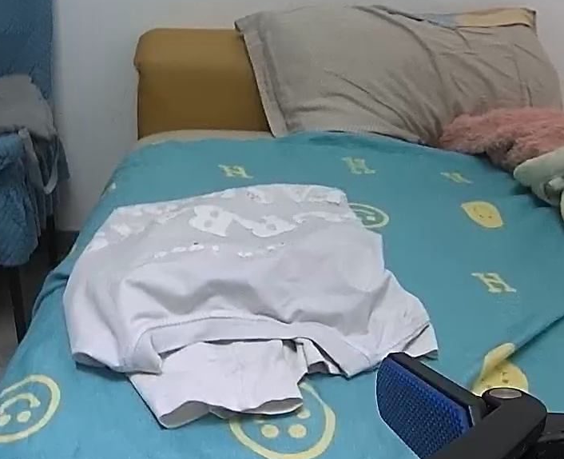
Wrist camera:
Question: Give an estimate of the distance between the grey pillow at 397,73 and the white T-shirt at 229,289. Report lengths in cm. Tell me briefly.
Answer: Roughly 75.4 cm.

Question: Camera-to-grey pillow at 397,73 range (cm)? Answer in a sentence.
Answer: The depth is 109.1 cm.

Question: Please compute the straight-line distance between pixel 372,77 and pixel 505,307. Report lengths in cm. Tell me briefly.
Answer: Looks like 62.0 cm.

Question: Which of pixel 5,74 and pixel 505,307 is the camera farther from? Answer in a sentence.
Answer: Pixel 5,74 is further.

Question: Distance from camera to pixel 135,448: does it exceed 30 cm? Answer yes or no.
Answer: Yes

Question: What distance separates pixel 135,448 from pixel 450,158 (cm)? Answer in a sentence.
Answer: The distance is about 84.0 cm.

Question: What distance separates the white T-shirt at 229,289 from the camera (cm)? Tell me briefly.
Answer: 47.2 cm, roughly.

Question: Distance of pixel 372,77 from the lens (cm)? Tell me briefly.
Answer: About 108.2 cm from the camera.

